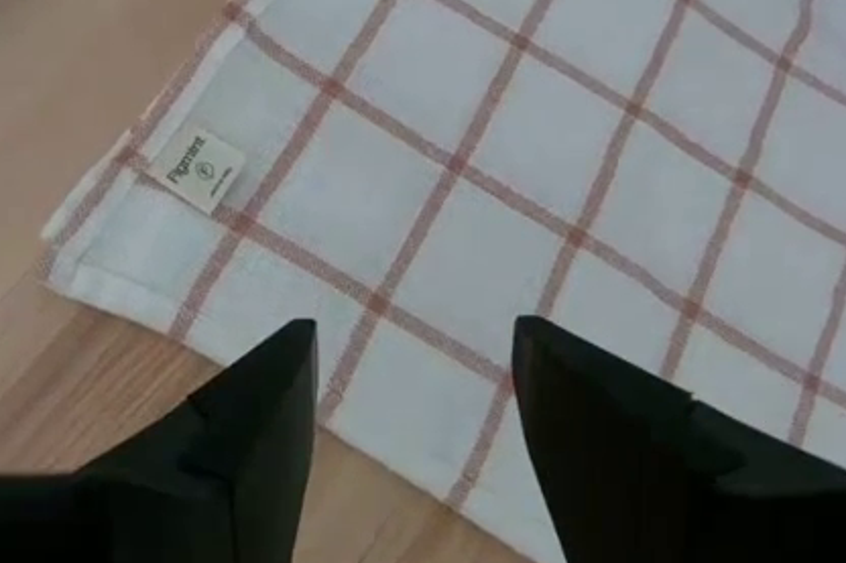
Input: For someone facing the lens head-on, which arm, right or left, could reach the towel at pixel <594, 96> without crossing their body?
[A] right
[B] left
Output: B
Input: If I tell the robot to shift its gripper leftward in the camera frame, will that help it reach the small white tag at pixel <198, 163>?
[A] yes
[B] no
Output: A
